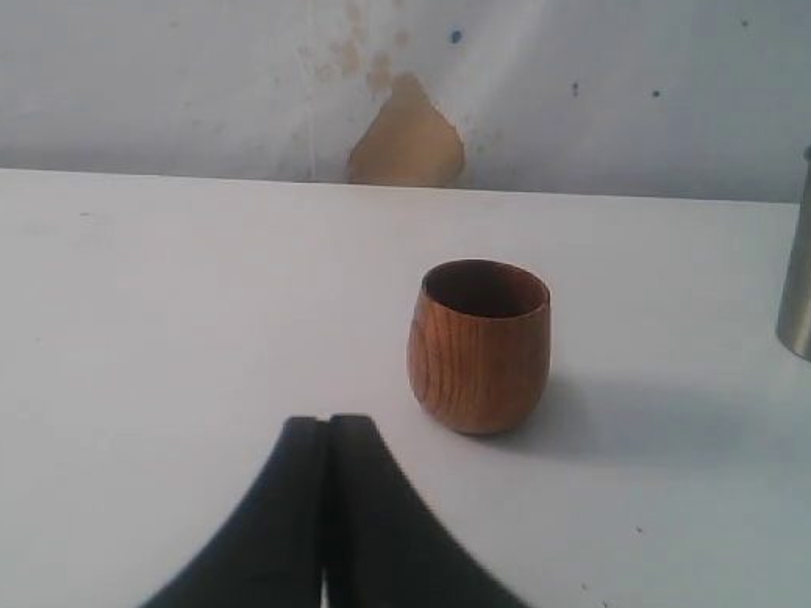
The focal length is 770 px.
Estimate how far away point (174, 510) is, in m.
0.364
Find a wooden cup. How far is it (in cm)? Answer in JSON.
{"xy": [478, 344], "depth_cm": 38.1}
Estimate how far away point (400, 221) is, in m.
0.672
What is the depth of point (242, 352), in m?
0.482
